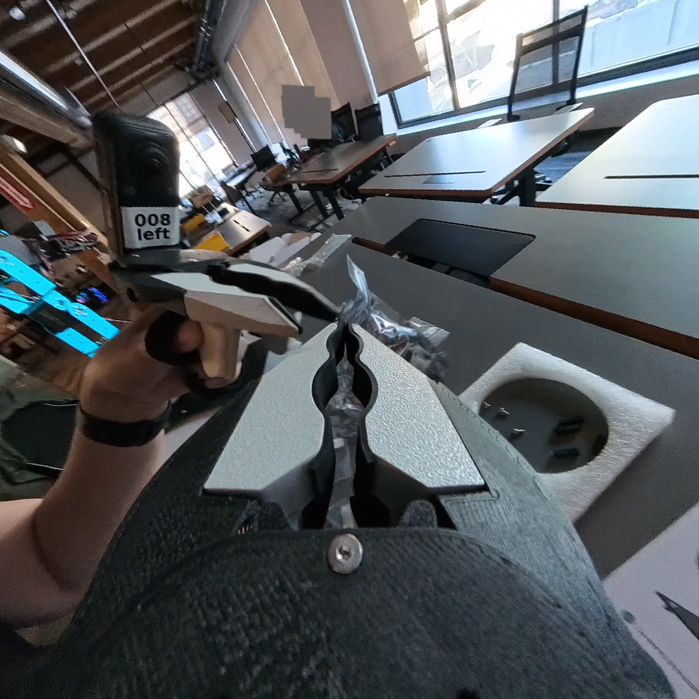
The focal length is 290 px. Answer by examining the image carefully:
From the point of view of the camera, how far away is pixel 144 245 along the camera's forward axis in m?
0.213

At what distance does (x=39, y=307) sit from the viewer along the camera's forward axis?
392 millimetres

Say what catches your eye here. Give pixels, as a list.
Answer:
- bag [393, 329]

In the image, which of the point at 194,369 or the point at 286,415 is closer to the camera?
the point at 286,415

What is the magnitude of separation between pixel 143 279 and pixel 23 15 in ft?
17.927

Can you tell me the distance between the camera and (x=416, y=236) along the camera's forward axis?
55.4 cm

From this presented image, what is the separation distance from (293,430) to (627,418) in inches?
9.96

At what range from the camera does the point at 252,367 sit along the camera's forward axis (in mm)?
478

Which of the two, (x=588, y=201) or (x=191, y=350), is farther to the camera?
(x=588, y=201)

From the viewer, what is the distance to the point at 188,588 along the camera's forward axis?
0.046 meters

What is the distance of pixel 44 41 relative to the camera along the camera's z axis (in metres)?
3.950

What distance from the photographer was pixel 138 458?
0.853 ft

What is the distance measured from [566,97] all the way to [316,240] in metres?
2.154

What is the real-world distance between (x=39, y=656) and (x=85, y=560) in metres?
0.073

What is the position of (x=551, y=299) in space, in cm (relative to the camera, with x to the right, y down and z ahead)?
(22.8, -5.6, 33.1)

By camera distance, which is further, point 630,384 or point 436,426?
point 630,384

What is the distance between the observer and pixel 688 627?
0.150 metres

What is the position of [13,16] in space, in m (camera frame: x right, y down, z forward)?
(-3.392, -3.366, 2.962)
